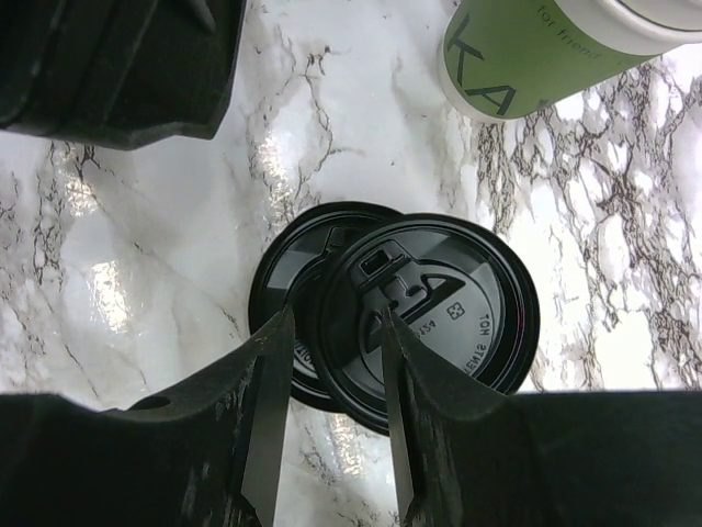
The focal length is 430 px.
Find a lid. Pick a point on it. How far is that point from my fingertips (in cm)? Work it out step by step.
Where the fingertips would meet: at (336, 323), depth ≈ 14.9 cm
Lid: at (442, 271), depth ≈ 17.3 cm
Ahead = object depth - fingertip depth = 17.3 - 14.9 = 2.4 cm
Right of the fingertips ≈ 4.2 cm
Down from the fingertips ≈ -1.7 cm
Distance = √(ahead² + right² + down²) = √(2.4² + 4.2² + (-1.7)²) = 5.1 cm
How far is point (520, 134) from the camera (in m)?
0.245
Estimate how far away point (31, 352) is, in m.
0.182
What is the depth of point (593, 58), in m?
0.154
